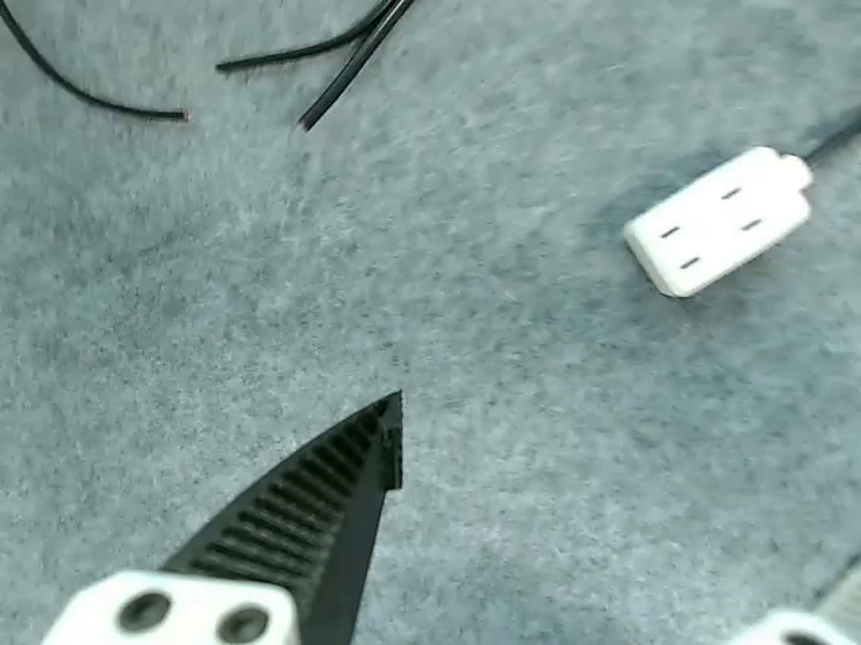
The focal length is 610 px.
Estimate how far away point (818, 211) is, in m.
0.204
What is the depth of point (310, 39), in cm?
22.7
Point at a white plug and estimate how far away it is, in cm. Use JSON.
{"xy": [743, 207], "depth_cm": 19.0}
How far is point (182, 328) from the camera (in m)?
0.250
